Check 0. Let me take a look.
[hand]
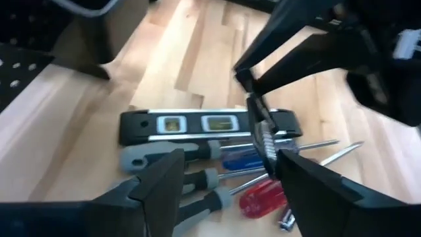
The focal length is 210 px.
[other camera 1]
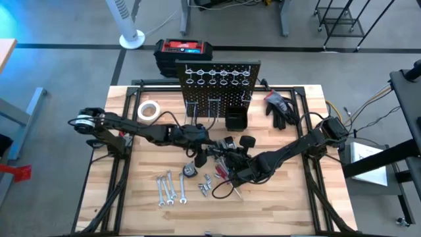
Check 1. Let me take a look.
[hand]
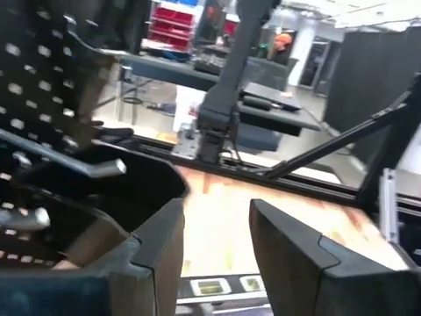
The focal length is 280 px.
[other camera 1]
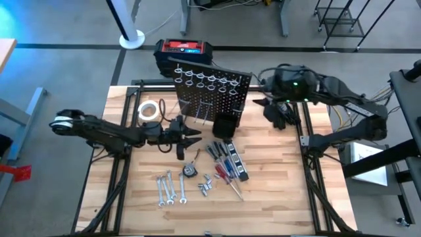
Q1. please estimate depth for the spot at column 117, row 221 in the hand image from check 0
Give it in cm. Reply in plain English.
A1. It's roughly 4.5 cm from the lens.

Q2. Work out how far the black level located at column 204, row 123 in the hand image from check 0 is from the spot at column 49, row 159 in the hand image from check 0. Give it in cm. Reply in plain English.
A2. About 16.2 cm apart.

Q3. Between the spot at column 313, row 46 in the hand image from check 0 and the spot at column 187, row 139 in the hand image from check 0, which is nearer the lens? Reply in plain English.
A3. I'd say the spot at column 313, row 46 in the hand image from check 0.

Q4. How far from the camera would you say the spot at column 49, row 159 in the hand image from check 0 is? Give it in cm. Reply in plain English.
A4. The depth is 20.9 cm.

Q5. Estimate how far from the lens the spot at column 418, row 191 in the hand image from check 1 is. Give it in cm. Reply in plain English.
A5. The depth is 340.8 cm.

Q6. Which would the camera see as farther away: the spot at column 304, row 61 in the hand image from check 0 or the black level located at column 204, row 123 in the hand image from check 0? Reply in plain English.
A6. I'd go with the black level located at column 204, row 123 in the hand image from check 0.

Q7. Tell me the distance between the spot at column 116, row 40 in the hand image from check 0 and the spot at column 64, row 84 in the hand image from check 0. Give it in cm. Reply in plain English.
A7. Around 16.3 cm, point to point.

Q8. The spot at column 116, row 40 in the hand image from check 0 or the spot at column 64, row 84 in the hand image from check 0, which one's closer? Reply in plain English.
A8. The spot at column 116, row 40 in the hand image from check 0, I think.

